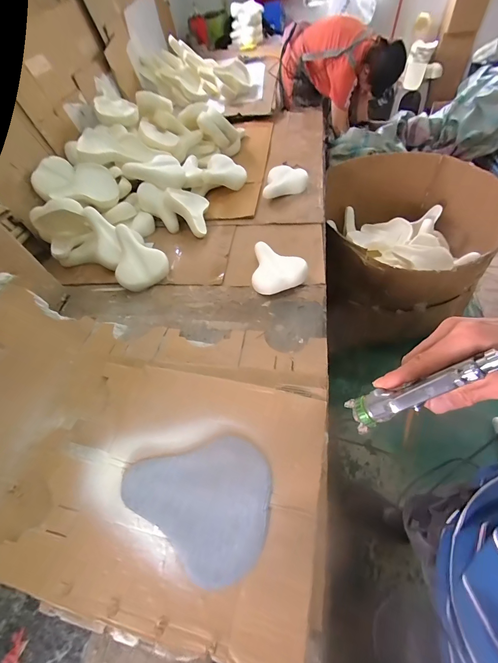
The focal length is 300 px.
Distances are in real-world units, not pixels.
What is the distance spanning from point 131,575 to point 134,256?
3.085 feet

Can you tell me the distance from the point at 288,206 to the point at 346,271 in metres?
0.396

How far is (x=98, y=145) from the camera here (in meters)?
1.349

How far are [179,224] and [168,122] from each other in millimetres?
820

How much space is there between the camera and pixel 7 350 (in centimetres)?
76.1

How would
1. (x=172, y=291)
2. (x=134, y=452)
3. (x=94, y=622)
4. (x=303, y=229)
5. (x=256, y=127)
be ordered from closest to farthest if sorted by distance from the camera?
(x=94, y=622), (x=134, y=452), (x=172, y=291), (x=303, y=229), (x=256, y=127)

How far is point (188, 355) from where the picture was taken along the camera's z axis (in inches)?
33.71

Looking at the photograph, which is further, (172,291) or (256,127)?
(256,127)

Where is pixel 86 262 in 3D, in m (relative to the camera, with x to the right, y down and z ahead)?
(-0.690, -0.293, 1.266)

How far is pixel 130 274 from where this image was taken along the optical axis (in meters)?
1.097

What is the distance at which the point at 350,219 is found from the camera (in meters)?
1.936

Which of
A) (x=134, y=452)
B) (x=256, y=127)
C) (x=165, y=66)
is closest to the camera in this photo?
(x=134, y=452)

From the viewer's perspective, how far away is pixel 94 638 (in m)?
0.518

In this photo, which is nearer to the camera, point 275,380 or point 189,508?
point 189,508

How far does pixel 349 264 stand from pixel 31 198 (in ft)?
4.680

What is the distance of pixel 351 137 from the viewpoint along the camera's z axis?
6.238 ft

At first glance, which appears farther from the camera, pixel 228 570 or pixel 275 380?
pixel 275 380

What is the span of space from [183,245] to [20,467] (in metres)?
0.916

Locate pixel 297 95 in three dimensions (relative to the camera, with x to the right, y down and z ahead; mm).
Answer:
(345, -1679, 2115)

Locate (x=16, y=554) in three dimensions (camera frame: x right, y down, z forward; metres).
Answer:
(-0.456, 0.437, 0.583)

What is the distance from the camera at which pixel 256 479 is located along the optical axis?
62.9 cm

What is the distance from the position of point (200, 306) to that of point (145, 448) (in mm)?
490

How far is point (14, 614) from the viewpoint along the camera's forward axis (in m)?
0.541
